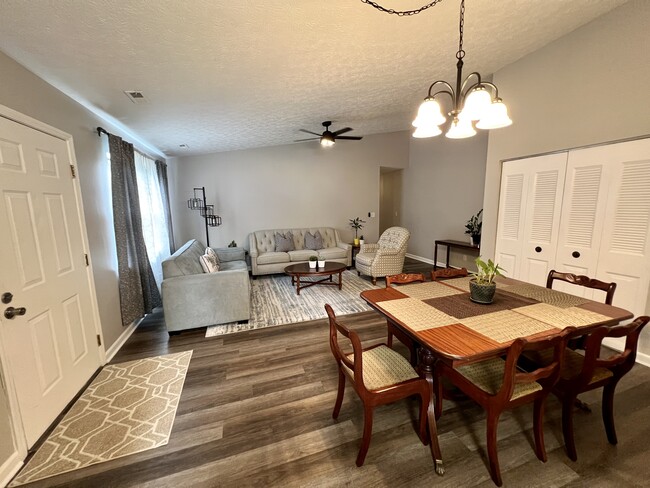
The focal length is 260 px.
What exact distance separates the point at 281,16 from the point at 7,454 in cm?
309

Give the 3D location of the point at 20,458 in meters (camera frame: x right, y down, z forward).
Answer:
(-1.77, 1.25, 1.54)

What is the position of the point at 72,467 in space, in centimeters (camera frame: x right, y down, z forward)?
(-144, 128, 151)

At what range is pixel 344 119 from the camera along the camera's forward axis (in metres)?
4.38

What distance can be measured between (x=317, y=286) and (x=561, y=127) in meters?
3.73

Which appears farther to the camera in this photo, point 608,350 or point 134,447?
point 608,350

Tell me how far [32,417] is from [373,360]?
217 centimetres

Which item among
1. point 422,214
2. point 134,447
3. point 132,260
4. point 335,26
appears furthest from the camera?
point 422,214

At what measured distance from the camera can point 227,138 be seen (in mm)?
4492

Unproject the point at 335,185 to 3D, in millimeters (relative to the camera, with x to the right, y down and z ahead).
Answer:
(247, -1378, 6219)

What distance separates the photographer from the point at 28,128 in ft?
5.79

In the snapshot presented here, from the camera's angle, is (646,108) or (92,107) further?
(92,107)

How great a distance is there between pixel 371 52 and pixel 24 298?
315 cm

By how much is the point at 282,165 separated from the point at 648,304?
5626 millimetres

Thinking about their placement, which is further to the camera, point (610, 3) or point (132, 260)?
point (132, 260)

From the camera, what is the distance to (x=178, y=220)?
5602 mm

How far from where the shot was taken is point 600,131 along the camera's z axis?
238 cm

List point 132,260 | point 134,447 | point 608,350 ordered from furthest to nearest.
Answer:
point 132,260
point 608,350
point 134,447

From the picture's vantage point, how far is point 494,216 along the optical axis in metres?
3.45

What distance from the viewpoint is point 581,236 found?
2592 millimetres

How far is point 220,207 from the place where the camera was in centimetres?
571

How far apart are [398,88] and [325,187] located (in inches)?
122

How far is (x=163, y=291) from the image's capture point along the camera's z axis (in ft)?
9.57
